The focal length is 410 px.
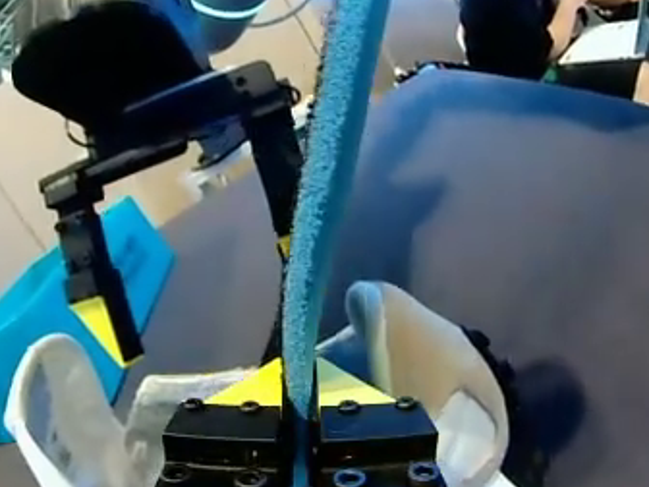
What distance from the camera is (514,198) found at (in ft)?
1.081

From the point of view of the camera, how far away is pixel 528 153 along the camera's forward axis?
37.2 cm

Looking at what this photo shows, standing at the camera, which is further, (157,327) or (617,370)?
(157,327)

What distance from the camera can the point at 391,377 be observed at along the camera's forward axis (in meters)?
0.128

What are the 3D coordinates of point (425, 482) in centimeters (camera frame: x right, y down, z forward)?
(2.0, 4.6, 6.7)

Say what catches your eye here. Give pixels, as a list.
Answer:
- insole (335, 99)

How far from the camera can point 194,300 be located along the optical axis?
0.502 m

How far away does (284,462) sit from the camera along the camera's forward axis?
0.269ft

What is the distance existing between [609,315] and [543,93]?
38.0cm

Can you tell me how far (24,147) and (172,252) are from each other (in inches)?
80.51

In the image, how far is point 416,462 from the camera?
0.076 metres

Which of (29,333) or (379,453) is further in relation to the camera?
(29,333)

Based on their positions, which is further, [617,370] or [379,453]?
[617,370]

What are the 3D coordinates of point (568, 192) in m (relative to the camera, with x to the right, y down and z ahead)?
(0.202, -0.037, 0.292)

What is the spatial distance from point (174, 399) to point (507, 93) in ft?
1.871

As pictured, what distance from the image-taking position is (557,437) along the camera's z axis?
15.6cm

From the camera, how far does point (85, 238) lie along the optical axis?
0.557 ft

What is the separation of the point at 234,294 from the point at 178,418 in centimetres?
38.6
